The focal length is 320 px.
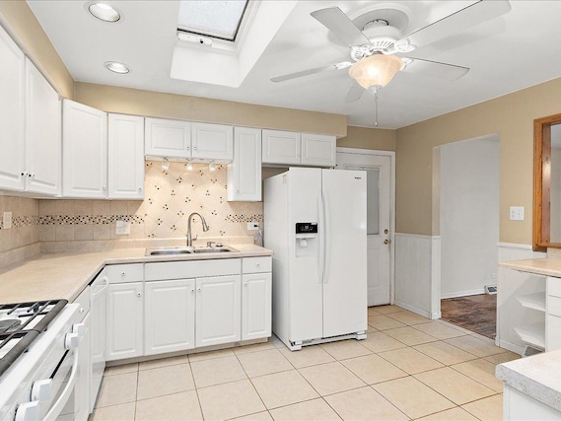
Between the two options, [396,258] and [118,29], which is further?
[396,258]

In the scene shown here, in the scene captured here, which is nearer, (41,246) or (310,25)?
(310,25)

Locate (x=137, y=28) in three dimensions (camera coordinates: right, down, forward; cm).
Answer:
(-88, -113, 193)

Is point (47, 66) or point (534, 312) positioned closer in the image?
point (47, 66)

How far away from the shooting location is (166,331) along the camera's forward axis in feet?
8.82

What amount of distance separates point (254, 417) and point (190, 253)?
1510 millimetres

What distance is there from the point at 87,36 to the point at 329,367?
3031 mm

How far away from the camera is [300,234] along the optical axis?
9.93 feet

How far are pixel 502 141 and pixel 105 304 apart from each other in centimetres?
386

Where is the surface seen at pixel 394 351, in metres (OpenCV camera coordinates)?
(1.06, 1.31, 3.01)

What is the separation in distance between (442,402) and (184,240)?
2.60 m

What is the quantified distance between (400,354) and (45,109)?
341 cm

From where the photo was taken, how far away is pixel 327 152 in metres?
3.72

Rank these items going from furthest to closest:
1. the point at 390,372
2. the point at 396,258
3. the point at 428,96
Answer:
the point at 396,258 → the point at 428,96 → the point at 390,372

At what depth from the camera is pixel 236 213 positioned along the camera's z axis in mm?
3621

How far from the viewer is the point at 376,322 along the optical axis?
12.3ft

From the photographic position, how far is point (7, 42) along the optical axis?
4.90ft

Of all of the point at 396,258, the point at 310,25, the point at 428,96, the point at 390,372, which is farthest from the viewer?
the point at 396,258

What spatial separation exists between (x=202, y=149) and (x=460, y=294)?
14.5 feet

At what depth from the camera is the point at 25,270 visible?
1990 millimetres

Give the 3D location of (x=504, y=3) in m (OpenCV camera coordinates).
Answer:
(0.90, -0.84, 1.33)

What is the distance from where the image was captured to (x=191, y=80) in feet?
8.88

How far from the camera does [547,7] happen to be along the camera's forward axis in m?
1.84
